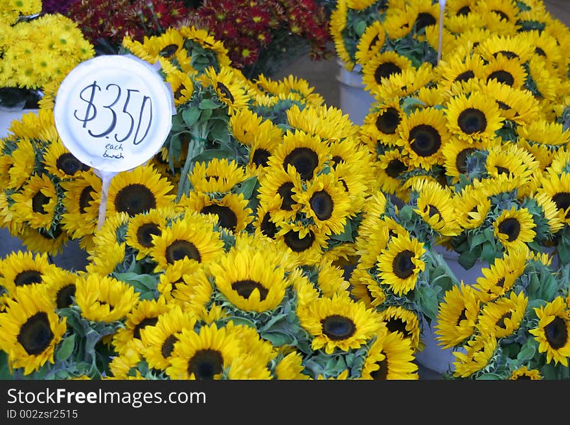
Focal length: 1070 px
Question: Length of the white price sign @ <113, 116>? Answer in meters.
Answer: ~0.27 m.

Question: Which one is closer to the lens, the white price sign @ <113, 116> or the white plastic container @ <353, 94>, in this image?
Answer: The white price sign.

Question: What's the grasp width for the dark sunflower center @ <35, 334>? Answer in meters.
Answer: ~0.06 m.

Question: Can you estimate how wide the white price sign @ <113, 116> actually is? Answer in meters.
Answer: ~0.19 m.

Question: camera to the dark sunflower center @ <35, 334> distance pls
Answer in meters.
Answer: ~1.45 m.

